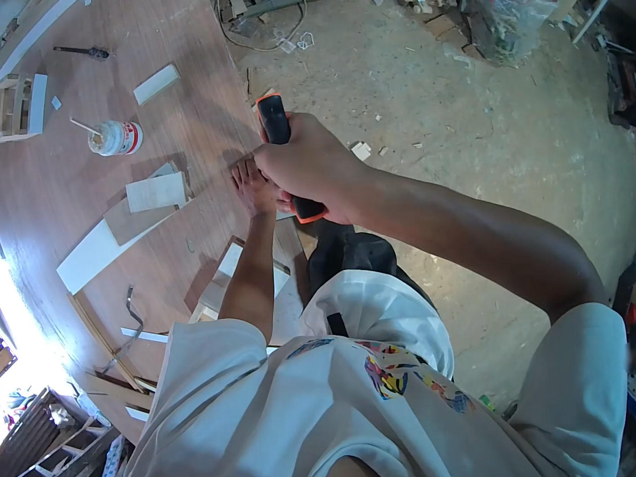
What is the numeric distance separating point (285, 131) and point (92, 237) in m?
0.69

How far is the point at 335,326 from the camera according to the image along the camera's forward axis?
43.0 cm

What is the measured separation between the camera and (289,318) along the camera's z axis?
681mm

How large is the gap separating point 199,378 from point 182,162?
1.665ft

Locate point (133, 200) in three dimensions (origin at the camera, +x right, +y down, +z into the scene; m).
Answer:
(-0.421, -0.091, 0.532)

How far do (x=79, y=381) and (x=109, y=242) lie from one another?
868 mm

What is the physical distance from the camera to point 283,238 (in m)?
0.64

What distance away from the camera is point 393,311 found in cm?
50.8

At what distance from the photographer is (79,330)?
693mm

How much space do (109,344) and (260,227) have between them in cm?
74.2

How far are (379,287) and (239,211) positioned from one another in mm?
344

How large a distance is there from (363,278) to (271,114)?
350 mm

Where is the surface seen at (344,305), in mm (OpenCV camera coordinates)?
(47, 112, 462)

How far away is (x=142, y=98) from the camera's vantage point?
492 mm

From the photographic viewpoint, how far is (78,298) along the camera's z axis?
0.65 metres

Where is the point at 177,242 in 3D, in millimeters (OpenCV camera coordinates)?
(-345, 9, 622)

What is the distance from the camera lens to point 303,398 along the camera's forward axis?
0.22m

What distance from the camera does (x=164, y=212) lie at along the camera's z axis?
563 mm
